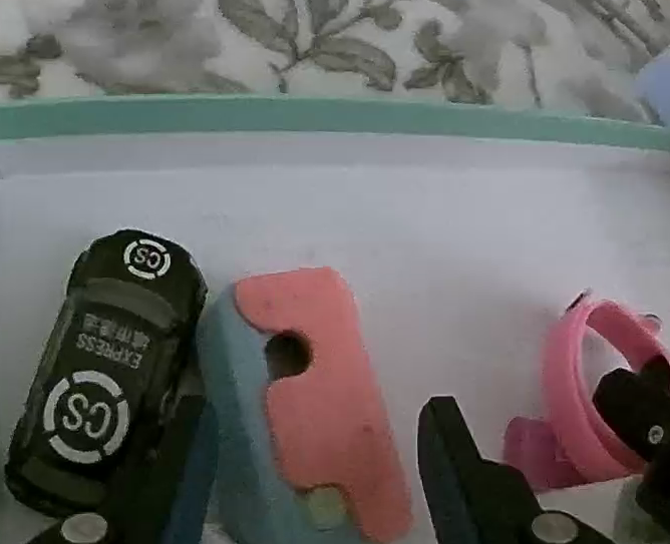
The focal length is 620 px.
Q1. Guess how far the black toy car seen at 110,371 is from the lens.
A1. Relative to the camera, the black toy car seen at 110,371 sits at a depth of 12.1 centimeters.

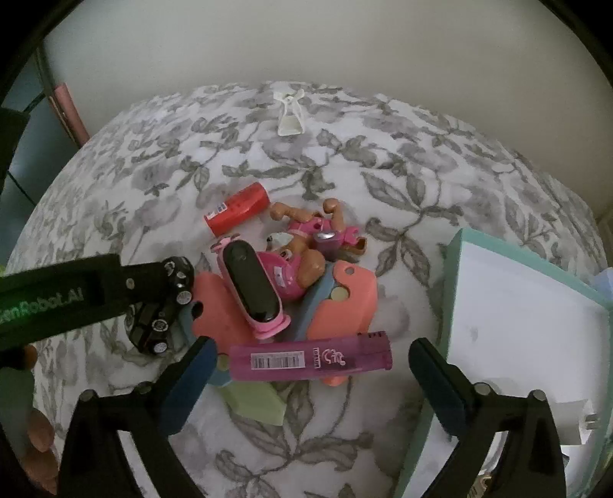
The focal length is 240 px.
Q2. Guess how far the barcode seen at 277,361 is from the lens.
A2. Relative to the camera, the barcode seen at 277,361 sits at a depth of 10.7 centimeters.

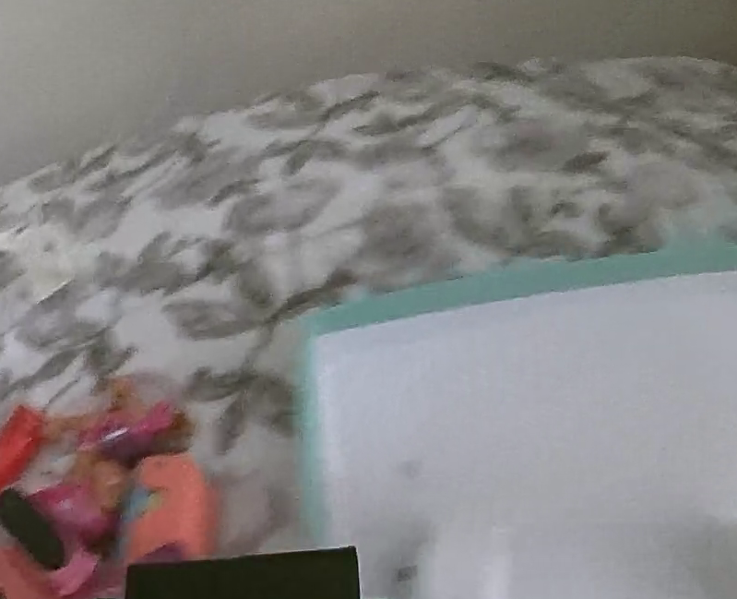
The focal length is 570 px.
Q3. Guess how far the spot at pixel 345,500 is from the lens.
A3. Relative to the camera, the spot at pixel 345,500 sits at a depth of 20.6 centimeters.

